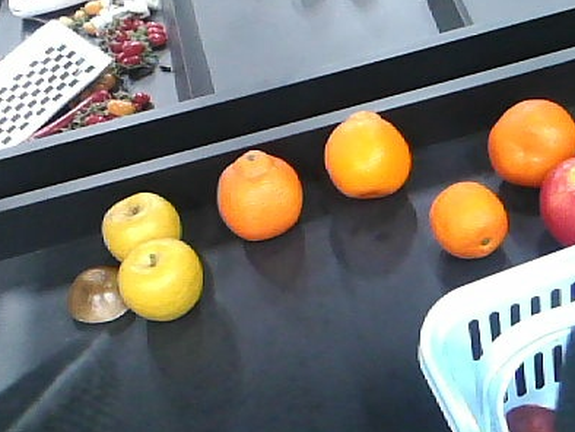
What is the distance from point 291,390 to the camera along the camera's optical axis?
2.120ft

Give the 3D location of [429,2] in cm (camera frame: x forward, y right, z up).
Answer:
(108.5, 21.7, 32.6)

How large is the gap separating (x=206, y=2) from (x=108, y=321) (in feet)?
2.227

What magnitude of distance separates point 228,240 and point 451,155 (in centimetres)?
27.3

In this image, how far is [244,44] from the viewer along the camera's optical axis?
3.652ft

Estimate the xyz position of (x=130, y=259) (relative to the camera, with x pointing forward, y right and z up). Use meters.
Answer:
(0.719, -0.151, -0.042)

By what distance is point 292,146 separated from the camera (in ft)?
2.681

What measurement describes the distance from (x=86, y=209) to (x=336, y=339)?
1.116ft

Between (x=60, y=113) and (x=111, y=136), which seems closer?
(x=111, y=136)

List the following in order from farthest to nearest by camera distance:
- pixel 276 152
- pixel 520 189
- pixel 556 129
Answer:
pixel 276 152
pixel 520 189
pixel 556 129

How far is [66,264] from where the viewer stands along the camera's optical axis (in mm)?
835

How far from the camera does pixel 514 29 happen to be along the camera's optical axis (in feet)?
2.881

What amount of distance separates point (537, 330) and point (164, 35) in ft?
3.073

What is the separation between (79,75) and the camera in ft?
3.480

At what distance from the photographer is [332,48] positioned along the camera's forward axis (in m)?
1.054

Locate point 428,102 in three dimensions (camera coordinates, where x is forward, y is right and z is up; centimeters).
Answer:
(80.6, 15.9, 12.8)

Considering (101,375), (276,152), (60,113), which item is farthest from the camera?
(60,113)

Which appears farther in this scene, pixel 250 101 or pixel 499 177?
pixel 250 101

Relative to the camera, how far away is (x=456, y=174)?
79.8 centimetres

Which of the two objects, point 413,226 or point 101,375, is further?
point 413,226

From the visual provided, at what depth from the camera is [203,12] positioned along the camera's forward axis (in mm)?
1219

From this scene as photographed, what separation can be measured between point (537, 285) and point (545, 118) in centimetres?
27.9

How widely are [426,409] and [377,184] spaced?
0.246m
